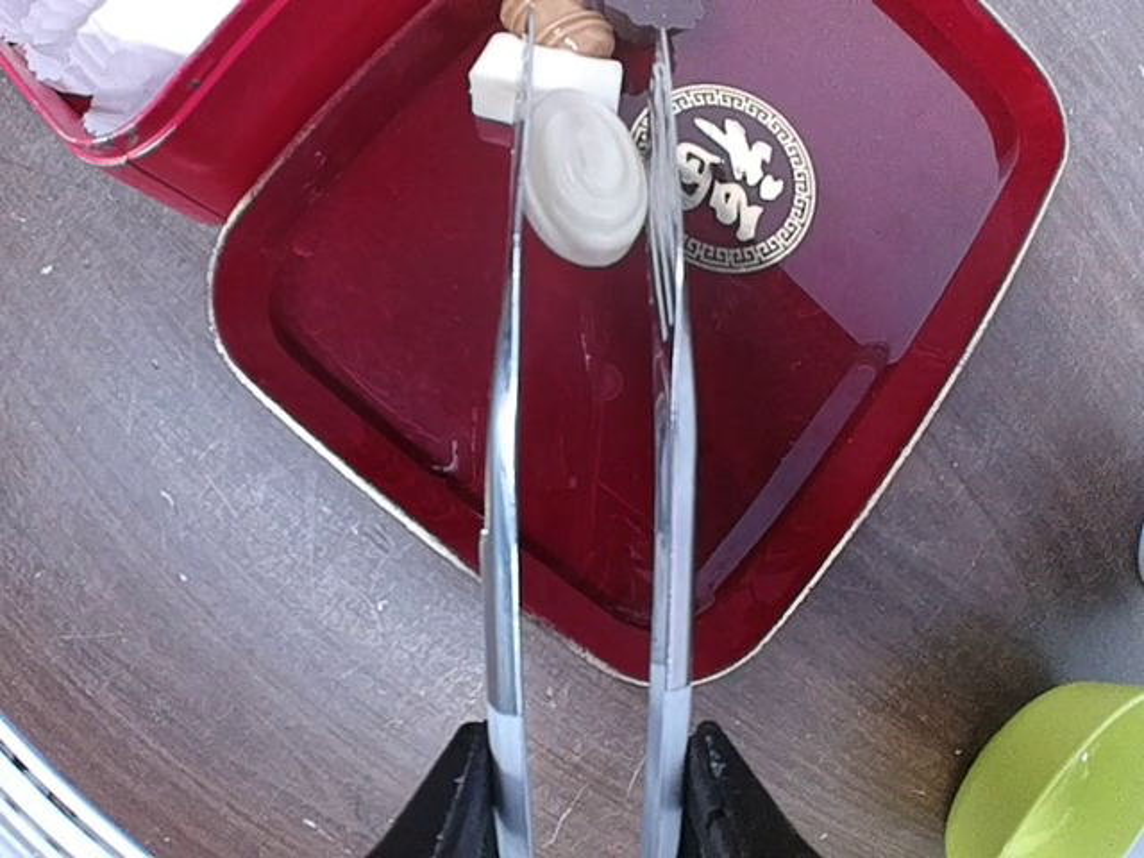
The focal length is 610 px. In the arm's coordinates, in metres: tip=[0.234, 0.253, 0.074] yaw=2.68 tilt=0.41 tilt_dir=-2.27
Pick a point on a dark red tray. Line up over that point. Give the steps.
Dark red tray: at (360, 267)
Where the gripper would land: (571, 655)
Error right in the image ≈ -0.051 m
Error up in the image ≈ 0.094 m
Image right, in the arm's axes = (cos(yaw), sin(yaw)) = (cos(2.68), sin(2.68)) = (-0.895, 0.445)
Image up, in the arm's axes = (-sin(yaw), cos(yaw)) = (-0.445, -0.895)
Move = error right × image right + error up × image up = -0.051 × (-0.895, 0.445) + 0.094 × (-0.445, -0.895) = (0.004, -0.107) m
Goal = tip + move = (0.234, 0.253) + (0.004, -0.107) = (0.238, 0.146) m
Distance to move = √(0.004² + (-0.107)²) = 0.107 m
Lined up before moving (within 0.02 m)? 0.107 ≥ 0.02, so no
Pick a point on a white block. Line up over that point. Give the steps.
White block: at (558, 70)
Where the gripper would land: (571, 655)
Error right in the image ≈ -0.001 m
Error up in the image ≈ 0.137 m
Image right, in the arm's axes = (cos(yaw), sin(yaw)) = (cos(2.68), sin(2.68)) = (-0.895, 0.445)
Image up, in the arm's axes = (-sin(yaw), cos(yaw)) = (-0.445, -0.895)
Move = error right × image right + error up × image up = -0.001 × (-0.895, 0.445) + 0.137 × (-0.445, -0.895) = (-0.060, -0.123) m
Goal = tip + move = (0.234, 0.253) + (-0.060, -0.123) = (0.174, 0.130) m
Distance to move = √((-0.060)² + (-0.123)²) = 0.137 m
Lined up before moving (within 0.02 m)? 0.137 ≥ 0.02, so no
